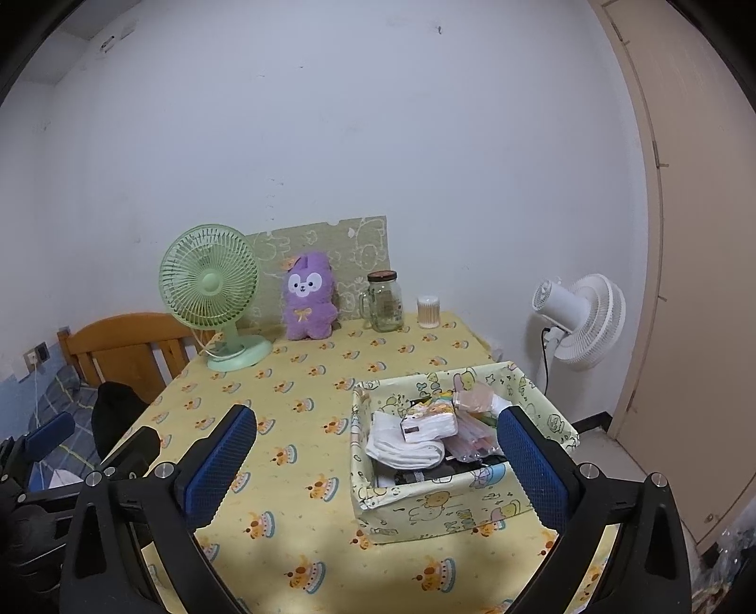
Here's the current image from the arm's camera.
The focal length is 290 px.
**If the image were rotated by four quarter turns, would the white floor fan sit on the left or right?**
right

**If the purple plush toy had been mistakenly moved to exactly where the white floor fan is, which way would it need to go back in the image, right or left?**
left

